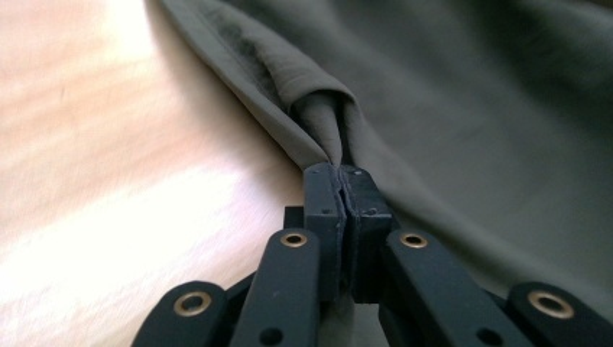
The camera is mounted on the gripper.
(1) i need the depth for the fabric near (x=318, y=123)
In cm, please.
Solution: 13.5 cm
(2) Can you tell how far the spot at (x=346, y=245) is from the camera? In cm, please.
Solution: 8.7 cm
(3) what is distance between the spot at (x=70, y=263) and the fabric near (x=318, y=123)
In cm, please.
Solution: 10.7 cm
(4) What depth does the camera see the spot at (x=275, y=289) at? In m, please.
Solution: 0.058 m
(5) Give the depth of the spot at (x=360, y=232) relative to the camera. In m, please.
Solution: 0.080 m
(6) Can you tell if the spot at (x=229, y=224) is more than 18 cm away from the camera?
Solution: No
